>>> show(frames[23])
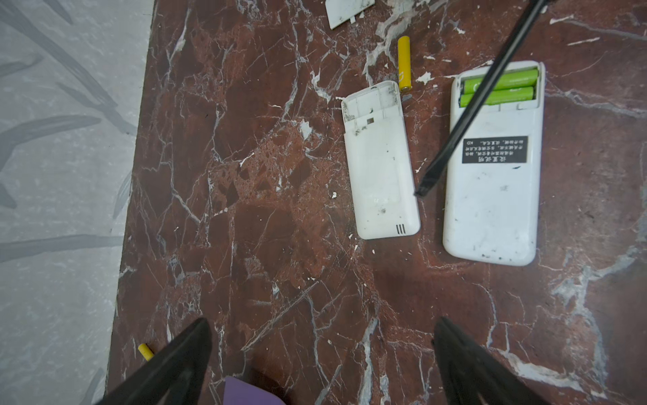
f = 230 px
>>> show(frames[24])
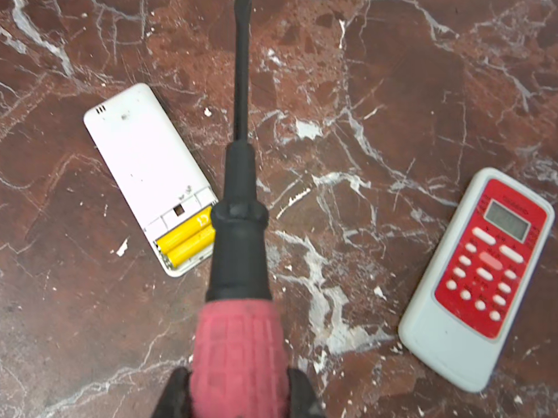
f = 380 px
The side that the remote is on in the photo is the left.
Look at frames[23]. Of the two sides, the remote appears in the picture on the right.
